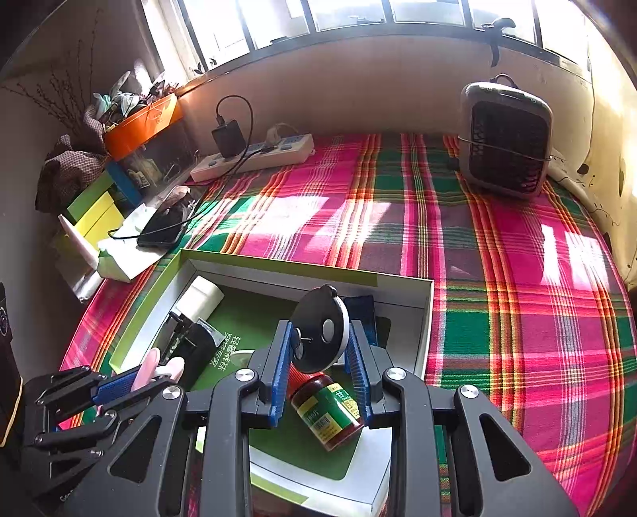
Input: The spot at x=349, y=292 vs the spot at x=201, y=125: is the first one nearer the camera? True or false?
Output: true
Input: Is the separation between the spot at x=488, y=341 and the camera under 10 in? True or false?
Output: true
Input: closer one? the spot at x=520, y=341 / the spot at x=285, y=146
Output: the spot at x=520, y=341
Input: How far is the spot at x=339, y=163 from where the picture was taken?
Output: 14 in
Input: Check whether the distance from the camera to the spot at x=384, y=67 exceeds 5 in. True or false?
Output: true
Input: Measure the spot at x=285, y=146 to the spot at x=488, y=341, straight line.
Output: 15 in
